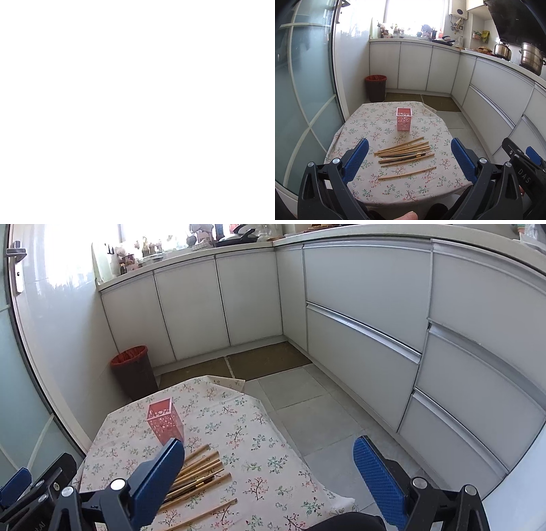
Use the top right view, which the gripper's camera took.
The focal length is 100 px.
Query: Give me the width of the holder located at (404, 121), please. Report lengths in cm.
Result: 7.0 cm
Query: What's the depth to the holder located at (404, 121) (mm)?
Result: 519 mm
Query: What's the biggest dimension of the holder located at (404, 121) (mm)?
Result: 125 mm
